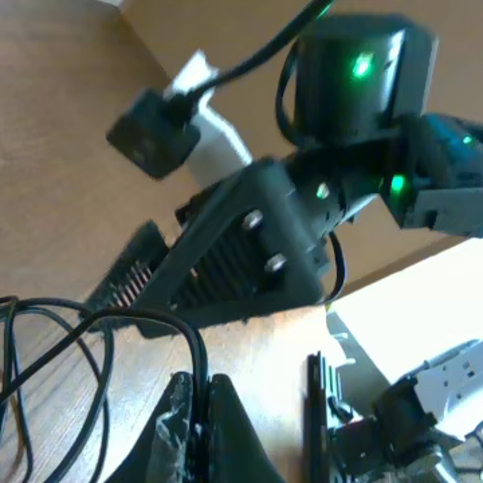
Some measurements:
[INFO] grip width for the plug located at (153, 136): 4 centimetres
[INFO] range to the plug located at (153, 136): 23 centimetres
